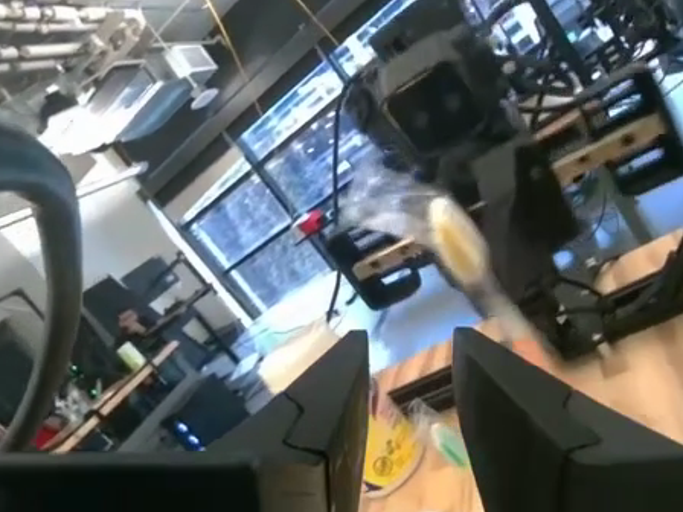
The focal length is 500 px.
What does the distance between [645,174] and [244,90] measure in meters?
4.873

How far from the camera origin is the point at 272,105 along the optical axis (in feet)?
15.488

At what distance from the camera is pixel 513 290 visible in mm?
185

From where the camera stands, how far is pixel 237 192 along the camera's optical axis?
511.0 centimetres

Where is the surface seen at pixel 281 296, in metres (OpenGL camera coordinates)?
(-0.642, -0.435, -5.384)

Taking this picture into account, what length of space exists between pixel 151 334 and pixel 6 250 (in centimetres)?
151.3

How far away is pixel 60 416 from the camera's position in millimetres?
3178

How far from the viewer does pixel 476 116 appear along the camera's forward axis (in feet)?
0.818

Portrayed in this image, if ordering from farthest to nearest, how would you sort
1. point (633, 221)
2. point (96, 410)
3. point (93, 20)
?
point (93, 20) → point (96, 410) → point (633, 221)

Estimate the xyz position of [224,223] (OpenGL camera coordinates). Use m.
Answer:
(-1.213, 0.344, -5.247)

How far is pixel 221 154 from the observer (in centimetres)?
499.6

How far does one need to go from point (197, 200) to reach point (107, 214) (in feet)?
2.833

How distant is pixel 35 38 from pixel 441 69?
373.7 cm

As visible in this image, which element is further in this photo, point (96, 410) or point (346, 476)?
point (96, 410)

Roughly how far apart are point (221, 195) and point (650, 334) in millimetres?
4926

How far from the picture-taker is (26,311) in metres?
4.195

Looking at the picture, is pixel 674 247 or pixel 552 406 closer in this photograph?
pixel 552 406

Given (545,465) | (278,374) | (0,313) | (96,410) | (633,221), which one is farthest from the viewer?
(0,313)

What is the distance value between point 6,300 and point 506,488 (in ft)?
16.139

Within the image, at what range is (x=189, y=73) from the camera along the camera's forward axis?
442.3 centimetres

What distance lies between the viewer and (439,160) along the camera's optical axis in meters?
0.260

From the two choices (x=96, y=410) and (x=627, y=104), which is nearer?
(x=627, y=104)

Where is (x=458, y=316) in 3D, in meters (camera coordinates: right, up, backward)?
(0.680, -0.350, -2.840)
